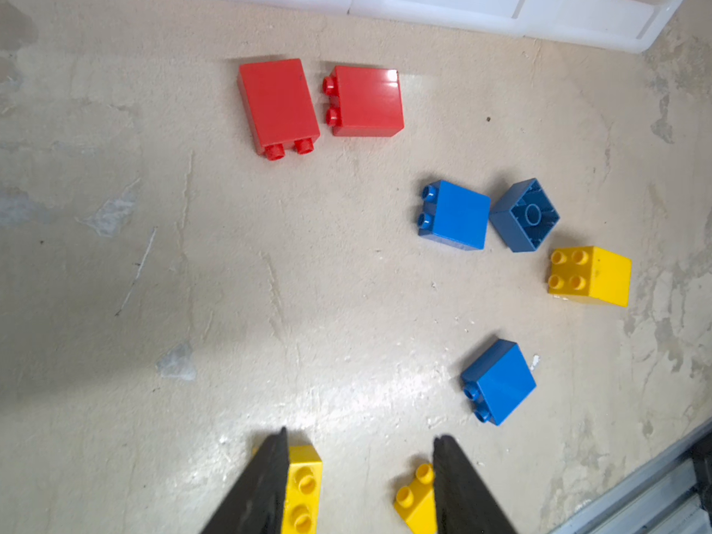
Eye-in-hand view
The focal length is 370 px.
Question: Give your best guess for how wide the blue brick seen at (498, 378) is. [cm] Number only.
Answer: 4.3

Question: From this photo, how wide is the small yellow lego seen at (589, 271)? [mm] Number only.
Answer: 34

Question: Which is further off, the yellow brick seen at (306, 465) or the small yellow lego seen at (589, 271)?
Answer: small yellow lego

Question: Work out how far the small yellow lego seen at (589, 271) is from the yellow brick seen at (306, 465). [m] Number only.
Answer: 0.204

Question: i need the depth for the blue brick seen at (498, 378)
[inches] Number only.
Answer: 8.9

